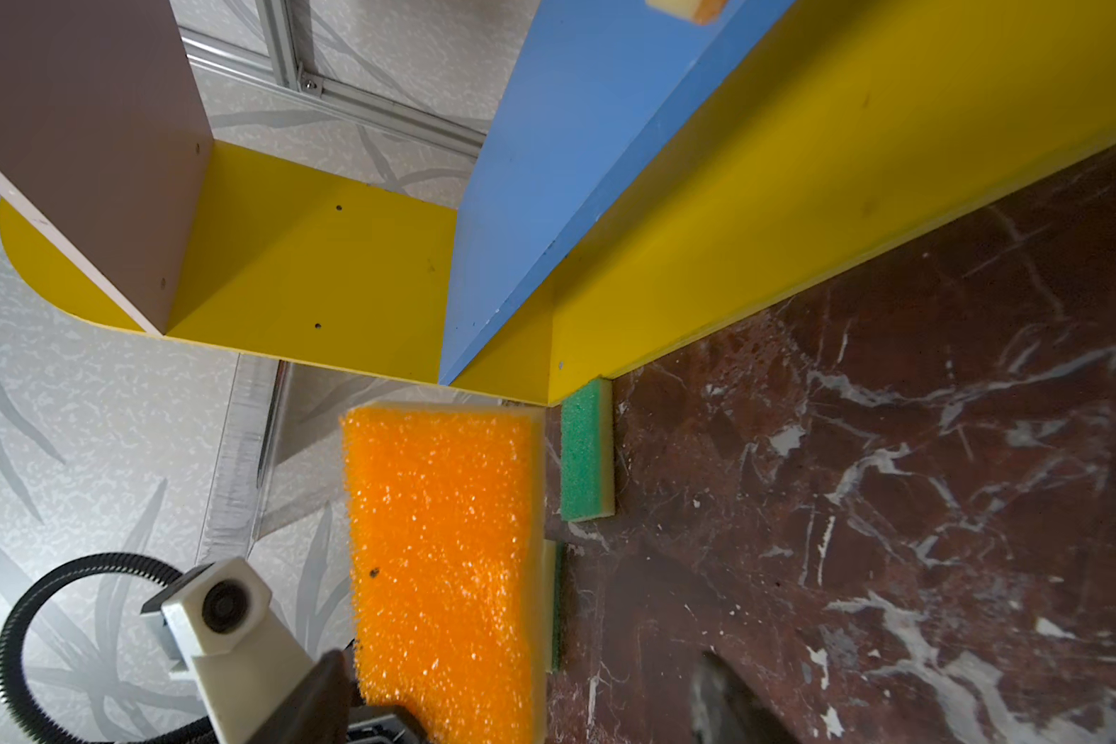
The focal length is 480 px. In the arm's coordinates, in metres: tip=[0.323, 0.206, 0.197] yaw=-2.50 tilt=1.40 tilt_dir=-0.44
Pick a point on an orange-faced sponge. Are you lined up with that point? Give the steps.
Orange-faced sponge: at (446, 581)
Where the gripper would land if lowered vertically: (1073, 690)
Offset right in the image ≈ -0.060 m
Offset up in the image ≈ 0.030 m
Image right, in the arm's axes = (cos(yaw), sin(yaw)) = (cos(-2.50), sin(-2.50)) = (-0.801, -0.598)
Image up, in the arm's axes = (-sin(yaw), cos(yaw)) = (0.598, -0.801)
Move = offset right * image right + offset up * image up = -0.060 * (-0.801, -0.598) + 0.030 * (0.598, -0.801) = (0.066, 0.012) m
Target = tip + move = (0.323, 0.206) + (0.066, 0.012) = (0.389, 0.218) m
Length of the move = sqrt(0.066^2 + 0.012^2) = 0.067 m
Lined up (within 0.02 m)? 0.067 >= 0.02, so no
